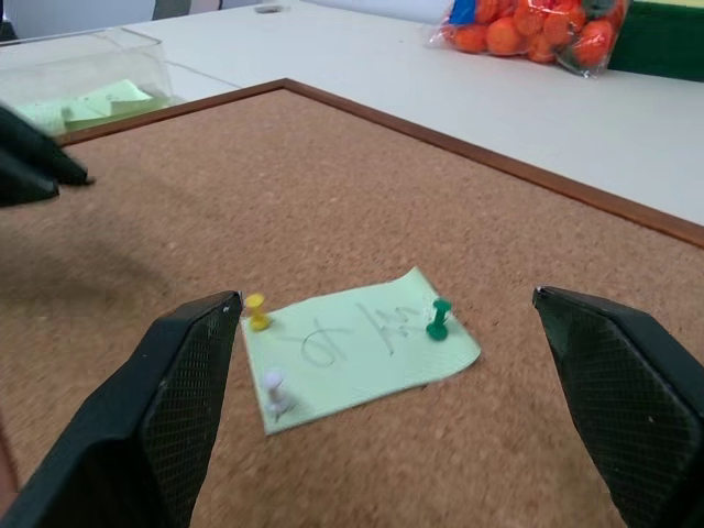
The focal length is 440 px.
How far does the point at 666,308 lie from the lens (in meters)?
0.17

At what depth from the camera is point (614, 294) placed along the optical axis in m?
0.17

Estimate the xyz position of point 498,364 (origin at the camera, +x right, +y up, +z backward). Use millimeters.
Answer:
(52, -33, -145)

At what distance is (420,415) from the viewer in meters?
0.13

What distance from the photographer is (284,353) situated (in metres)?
0.15

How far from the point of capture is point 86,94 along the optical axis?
333 mm

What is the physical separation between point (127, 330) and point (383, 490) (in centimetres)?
10.6

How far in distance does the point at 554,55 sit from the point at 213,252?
0.45 m

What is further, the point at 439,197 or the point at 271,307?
the point at 439,197

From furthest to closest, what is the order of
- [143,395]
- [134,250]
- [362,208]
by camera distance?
[362,208] → [134,250] → [143,395]

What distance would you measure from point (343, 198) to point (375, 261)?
5.6cm

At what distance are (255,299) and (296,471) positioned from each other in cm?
6.0

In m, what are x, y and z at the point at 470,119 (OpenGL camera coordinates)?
(0.101, 0.118, -0.348)

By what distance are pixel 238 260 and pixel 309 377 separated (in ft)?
0.24

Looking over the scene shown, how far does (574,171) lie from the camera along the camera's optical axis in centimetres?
27.8

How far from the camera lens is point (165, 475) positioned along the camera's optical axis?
0.204 ft

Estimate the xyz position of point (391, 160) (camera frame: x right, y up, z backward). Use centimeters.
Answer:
(2.8, 6.5, -26.7)

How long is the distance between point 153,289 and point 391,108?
26.9cm

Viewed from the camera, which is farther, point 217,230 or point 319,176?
point 319,176

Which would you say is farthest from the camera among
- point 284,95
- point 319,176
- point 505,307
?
point 284,95

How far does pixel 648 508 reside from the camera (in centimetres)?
6.5

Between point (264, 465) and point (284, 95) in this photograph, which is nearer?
point (264, 465)

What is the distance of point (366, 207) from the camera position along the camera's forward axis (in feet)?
0.73
